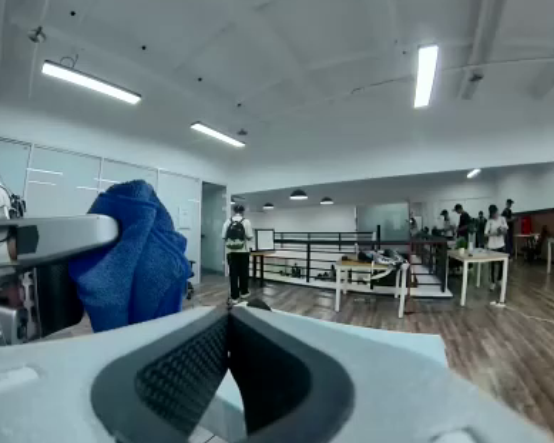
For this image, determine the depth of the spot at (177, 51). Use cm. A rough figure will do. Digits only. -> 222
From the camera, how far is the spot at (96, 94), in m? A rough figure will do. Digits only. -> 2.32
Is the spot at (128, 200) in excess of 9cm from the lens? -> yes
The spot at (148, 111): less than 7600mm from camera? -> yes
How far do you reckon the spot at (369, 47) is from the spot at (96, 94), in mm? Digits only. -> 4266
